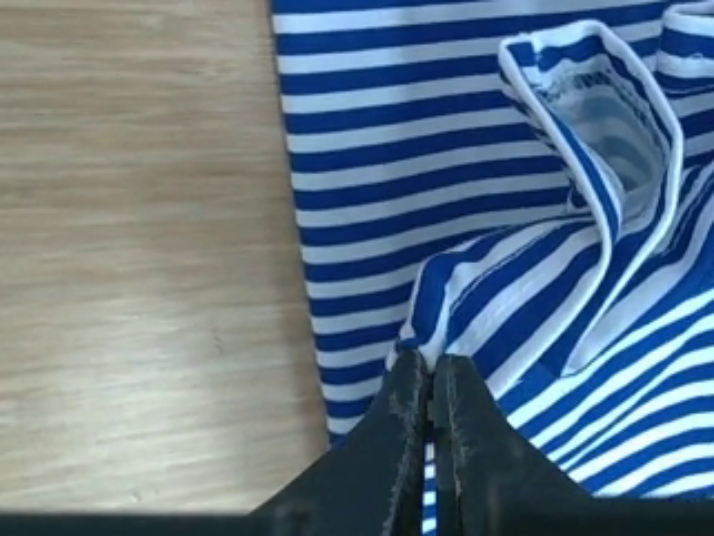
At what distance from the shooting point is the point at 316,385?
0.806 feet

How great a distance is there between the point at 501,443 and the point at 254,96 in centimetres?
14.5

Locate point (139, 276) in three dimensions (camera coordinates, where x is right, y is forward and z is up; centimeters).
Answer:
(-5.3, 22.4, -0.2)

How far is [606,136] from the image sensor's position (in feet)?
0.588

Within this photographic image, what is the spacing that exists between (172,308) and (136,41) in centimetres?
6.6

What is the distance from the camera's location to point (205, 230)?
22.6cm

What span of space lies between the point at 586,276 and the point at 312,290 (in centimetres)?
9.0

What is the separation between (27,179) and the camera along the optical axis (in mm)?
211

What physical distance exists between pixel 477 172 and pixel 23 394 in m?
0.128

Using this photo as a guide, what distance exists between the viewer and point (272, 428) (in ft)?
0.801

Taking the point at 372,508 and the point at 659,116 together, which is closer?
the point at 372,508

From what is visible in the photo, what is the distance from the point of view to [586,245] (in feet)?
0.529

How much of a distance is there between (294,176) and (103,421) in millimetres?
79

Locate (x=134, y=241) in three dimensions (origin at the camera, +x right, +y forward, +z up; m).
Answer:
(-0.054, 0.221, 0.007)

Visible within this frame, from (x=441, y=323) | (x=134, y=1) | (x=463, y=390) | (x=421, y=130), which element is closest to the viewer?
(x=463, y=390)

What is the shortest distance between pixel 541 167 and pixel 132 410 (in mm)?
126

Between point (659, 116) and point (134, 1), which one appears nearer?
point (659, 116)

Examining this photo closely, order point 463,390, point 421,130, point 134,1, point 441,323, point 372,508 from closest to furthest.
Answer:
point 372,508 < point 463,390 < point 441,323 < point 134,1 < point 421,130

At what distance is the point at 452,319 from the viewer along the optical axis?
0.158 m

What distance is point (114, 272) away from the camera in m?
0.222

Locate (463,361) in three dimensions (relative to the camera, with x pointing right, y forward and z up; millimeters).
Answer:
(17, 134, -14)

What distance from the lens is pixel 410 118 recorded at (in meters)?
0.230

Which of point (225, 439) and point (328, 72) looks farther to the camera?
point (225, 439)
